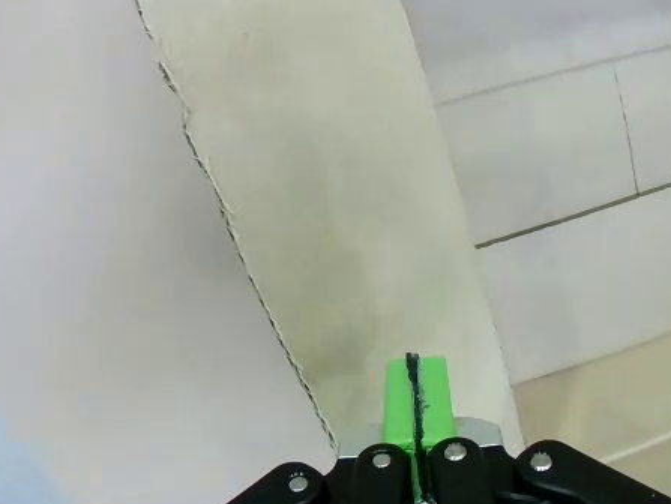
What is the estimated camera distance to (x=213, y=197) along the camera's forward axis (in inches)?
14.13

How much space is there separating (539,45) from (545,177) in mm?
85

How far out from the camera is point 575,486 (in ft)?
0.288

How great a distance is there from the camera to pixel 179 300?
1.294 feet

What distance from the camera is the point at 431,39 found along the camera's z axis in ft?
1.003

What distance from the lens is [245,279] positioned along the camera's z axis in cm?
38.2

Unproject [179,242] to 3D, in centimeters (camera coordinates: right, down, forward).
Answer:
(-11.1, -0.6, 37.5)

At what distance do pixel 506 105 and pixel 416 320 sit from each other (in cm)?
15.6

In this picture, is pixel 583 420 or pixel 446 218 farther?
pixel 583 420

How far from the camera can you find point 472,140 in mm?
327

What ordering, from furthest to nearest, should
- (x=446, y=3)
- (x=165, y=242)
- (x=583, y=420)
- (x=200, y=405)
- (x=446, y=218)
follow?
(x=200, y=405), (x=165, y=242), (x=583, y=420), (x=446, y=3), (x=446, y=218)

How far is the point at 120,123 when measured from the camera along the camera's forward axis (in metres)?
0.345

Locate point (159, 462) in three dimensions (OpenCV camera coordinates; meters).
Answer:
(-0.167, 0.199, 0.469)

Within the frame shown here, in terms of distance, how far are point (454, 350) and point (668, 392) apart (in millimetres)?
193

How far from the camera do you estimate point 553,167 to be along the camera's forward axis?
12.92 inches

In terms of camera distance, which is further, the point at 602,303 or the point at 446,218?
the point at 602,303

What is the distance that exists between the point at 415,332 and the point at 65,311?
0.307 metres

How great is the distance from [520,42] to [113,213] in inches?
11.77

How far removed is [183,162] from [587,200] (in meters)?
0.272

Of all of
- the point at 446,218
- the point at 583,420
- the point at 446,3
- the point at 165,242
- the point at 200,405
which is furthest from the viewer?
the point at 200,405

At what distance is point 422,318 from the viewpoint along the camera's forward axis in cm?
24.6

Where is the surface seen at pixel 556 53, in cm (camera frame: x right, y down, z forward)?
(13.5, -12.2, 30.0)

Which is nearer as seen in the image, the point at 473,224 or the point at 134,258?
the point at 473,224
